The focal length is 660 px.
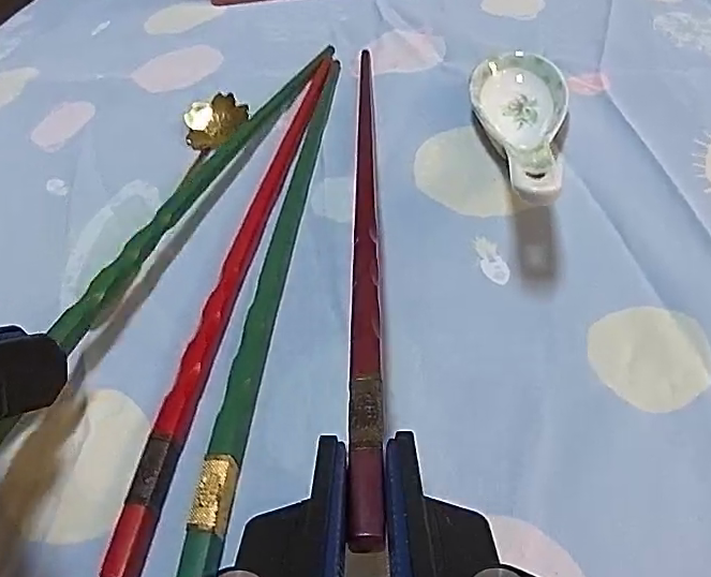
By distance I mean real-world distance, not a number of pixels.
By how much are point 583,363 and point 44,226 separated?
7.81 inches

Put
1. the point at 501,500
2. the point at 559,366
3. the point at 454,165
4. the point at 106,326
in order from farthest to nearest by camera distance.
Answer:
the point at 454,165 > the point at 106,326 > the point at 559,366 > the point at 501,500

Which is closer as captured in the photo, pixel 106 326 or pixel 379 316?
pixel 379 316

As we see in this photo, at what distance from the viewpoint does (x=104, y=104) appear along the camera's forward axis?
302 mm

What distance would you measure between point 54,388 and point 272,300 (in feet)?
0.22

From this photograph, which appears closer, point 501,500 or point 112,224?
point 501,500

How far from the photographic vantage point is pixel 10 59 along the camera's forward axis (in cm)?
38.1

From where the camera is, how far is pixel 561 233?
0.20 m

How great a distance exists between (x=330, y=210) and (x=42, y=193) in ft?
0.43

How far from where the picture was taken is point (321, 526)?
0.294ft

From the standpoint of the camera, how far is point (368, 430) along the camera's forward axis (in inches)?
5.30

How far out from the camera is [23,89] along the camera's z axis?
339 mm

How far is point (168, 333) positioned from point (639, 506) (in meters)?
0.13

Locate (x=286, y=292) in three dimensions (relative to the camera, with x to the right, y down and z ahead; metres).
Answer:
(-0.020, 0.001, 0.192)

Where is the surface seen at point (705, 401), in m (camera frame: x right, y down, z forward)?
(0.086, 0.028, 0.146)

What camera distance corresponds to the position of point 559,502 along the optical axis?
0.443 ft

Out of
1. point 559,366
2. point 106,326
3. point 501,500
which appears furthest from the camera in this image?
point 106,326

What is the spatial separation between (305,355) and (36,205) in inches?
5.81

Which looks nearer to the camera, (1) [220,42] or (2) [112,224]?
(2) [112,224]

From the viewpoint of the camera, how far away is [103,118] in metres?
0.29

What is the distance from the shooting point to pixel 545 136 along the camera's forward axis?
8.95 inches

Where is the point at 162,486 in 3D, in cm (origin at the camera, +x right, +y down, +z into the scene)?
(-4.6, 4.7, 15.0)
